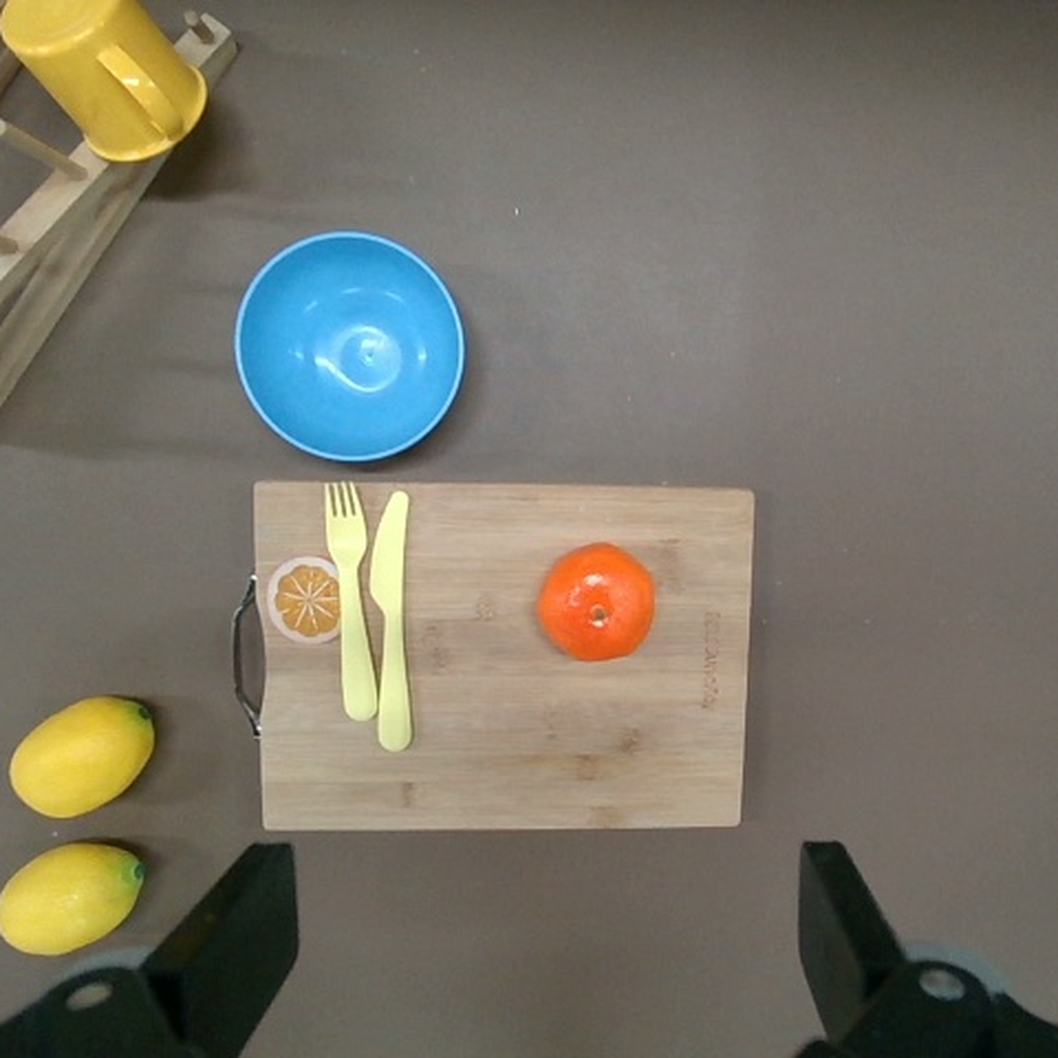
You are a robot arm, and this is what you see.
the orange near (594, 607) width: 2.8 inches
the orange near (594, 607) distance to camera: 20.4 inches
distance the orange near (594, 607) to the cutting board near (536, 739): 4.8 inches
